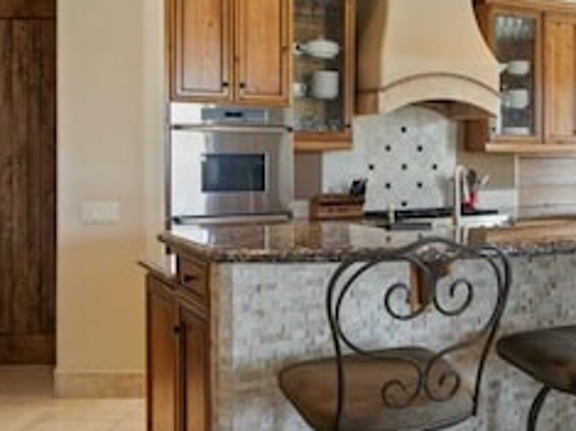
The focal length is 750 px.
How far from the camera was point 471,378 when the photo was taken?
2.59 meters

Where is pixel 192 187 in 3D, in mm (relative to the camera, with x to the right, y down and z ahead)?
(-517, -174, 4477)

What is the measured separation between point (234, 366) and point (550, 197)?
472 centimetres

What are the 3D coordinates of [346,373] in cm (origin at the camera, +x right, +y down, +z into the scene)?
(18, 44, 217)

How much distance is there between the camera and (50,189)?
516cm

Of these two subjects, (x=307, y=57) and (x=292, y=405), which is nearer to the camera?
(x=292, y=405)

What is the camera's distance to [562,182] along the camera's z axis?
6383mm

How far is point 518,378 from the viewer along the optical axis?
2654 millimetres

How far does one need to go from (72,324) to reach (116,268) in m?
0.39

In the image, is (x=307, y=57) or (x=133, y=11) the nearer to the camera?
(x=133, y=11)

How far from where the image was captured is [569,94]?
19.6ft

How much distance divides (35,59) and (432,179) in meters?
2.94

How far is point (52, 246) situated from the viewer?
204 inches

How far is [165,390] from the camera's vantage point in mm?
3100

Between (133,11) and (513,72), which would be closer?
(133,11)

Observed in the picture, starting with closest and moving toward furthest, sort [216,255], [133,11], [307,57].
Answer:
[216,255]
[133,11]
[307,57]

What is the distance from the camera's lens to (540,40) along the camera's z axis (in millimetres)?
5837

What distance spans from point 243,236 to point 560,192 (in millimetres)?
4496

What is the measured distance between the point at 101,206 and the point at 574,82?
12.9 feet

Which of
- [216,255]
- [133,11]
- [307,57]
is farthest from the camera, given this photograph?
[307,57]

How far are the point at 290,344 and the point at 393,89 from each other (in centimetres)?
308

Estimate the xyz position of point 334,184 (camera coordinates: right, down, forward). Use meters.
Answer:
(0.36, -0.23, 5.51)

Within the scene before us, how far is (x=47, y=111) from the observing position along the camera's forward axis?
5121 millimetres
